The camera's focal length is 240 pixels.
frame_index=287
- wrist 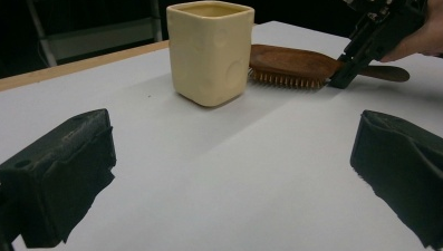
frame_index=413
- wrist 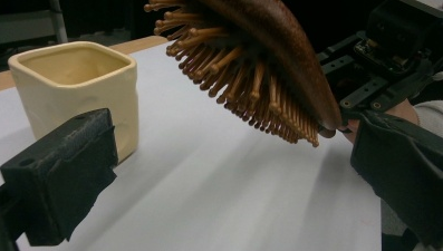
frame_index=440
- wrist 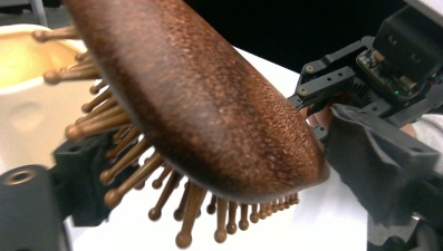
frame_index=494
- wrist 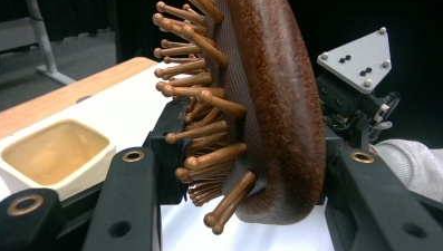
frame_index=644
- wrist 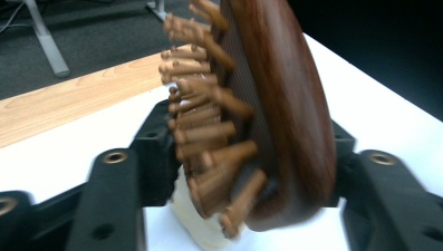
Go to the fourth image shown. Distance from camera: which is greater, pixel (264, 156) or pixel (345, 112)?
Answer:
Pixel (345, 112) lies farther out.
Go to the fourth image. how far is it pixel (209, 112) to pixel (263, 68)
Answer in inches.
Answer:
Looks like 1.5 inches.
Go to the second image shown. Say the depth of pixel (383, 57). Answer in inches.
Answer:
That's 8.3 inches.
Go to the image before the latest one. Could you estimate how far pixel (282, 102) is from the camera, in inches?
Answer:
Estimated at 2.5 inches.
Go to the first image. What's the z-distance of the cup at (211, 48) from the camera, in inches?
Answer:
About 10.0 inches.
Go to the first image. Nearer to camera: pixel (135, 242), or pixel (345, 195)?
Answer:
Pixel (135, 242), it seems.
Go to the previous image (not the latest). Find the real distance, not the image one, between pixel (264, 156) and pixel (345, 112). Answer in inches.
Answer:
Best guess: 7.7 inches.
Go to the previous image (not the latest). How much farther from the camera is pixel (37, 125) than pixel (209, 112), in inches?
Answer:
Roughly 11.5 inches.
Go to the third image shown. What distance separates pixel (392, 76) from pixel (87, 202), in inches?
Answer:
Looks like 8.1 inches.
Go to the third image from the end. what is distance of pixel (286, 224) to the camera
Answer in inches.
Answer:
The camera is 9.5 inches from pixel (286, 224).
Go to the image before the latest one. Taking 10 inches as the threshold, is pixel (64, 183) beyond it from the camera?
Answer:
nope
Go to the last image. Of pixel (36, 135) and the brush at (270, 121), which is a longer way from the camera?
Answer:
Pixel (36, 135) is farther.
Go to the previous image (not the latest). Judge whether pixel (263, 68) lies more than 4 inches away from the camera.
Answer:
nope
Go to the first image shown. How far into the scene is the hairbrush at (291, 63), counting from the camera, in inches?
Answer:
About 13.5 inches from the camera.
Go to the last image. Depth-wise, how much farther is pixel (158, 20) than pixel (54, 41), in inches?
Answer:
16.8 inches behind.
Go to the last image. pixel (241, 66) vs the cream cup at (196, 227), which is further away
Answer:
The cream cup at (196, 227), by depth.
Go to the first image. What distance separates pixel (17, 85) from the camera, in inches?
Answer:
13.9 inches.
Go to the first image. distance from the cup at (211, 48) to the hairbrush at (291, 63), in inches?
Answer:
5.6 inches
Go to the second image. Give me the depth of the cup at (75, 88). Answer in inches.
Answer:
Close to 7.0 inches.
